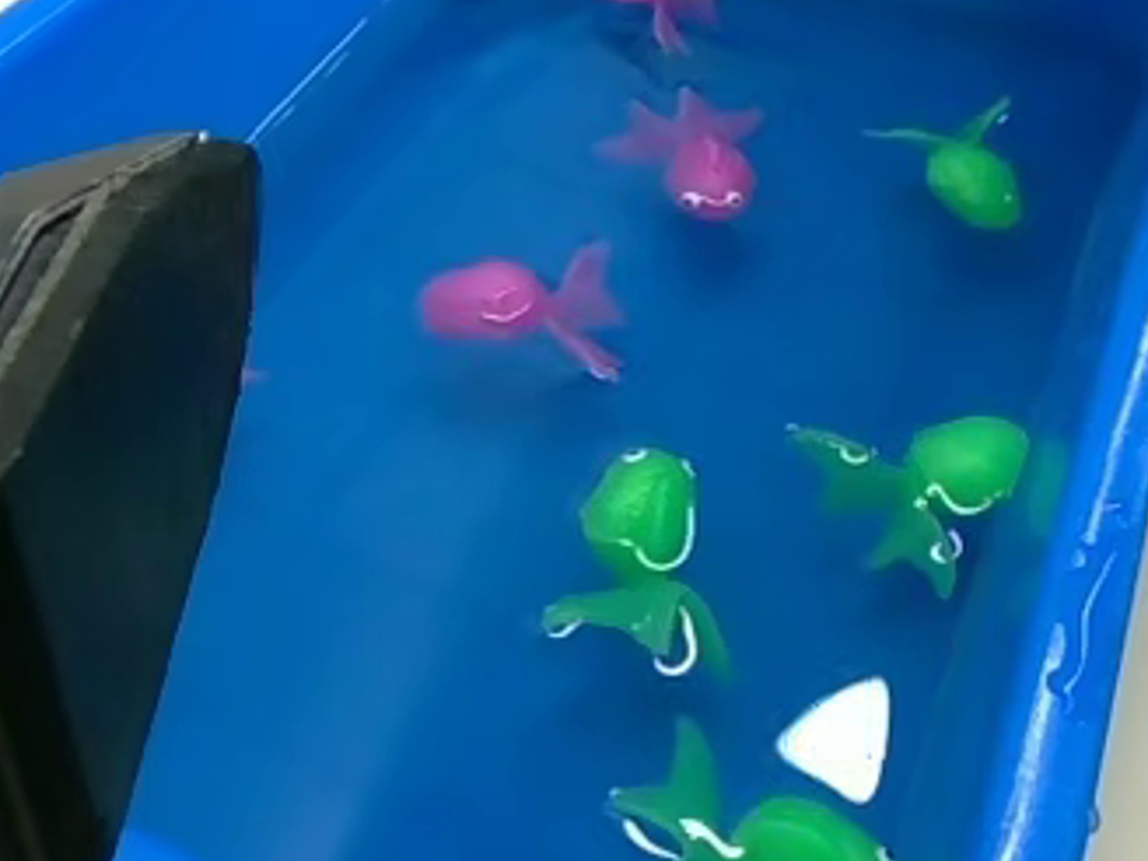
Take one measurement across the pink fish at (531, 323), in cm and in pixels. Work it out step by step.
Real size ~ 3.4 cm
Edges: (446, 337), (619, 309)
Apparent size = sqrt((619 - 446)**2 + (337 - 309)**2) = 175 px
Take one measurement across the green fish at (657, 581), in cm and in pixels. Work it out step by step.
Real size ~ 2.7 cm
Edges: (637, 639), (692, 480)
Apparent size = sqrt((692 - 637)**2 + (639 - 480)**2) = 168 px
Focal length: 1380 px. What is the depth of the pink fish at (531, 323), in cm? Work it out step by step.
Depth = focal length * real size / apparent size = 1380 * 3.4 / 175 = 26.8 cm
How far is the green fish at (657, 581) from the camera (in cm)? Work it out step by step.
Depth = focal length * real size / apparent size = 1380 * 2.7 / 168 = 22.2 cm
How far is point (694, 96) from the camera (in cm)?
32.4
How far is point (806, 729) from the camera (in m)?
0.204
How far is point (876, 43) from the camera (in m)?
0.345
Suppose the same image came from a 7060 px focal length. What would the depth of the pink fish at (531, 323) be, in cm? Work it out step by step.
Depth = focal length * real size / apparent size = 7060 * 3.4 / 175 = 137.2 cm
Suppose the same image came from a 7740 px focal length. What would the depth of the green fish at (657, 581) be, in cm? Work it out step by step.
Depth = focal length * real size / apparent size = 7740 * 2.7 / 168 = 124.4 cm
